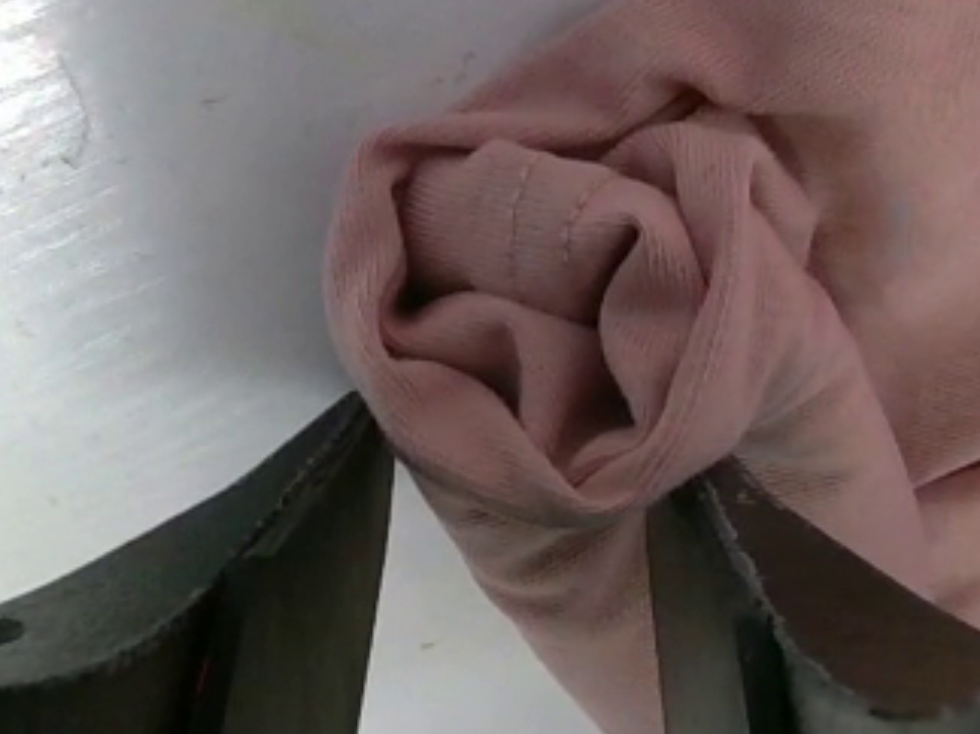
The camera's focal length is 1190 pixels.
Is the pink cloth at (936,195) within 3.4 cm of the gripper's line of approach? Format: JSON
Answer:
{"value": false}
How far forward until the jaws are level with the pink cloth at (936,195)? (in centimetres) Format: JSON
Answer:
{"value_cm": 1.5}
